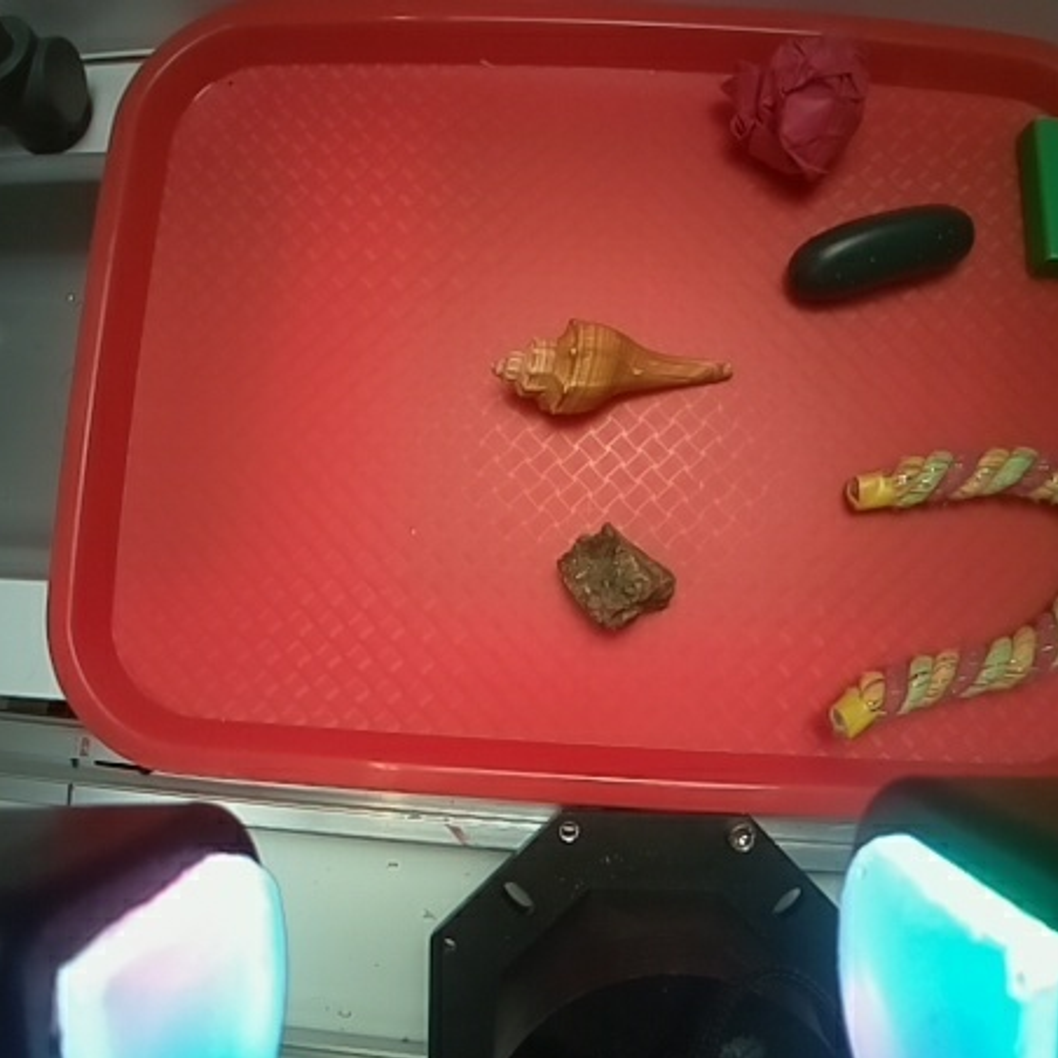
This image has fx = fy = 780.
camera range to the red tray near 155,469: 29.3 cm
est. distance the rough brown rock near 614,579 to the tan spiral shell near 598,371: 7.2 cm
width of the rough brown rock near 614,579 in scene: 3.5 cm
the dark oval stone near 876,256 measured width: 2.7 cm
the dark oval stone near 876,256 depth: 27.4 cm
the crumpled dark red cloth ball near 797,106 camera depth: 26.3 cm
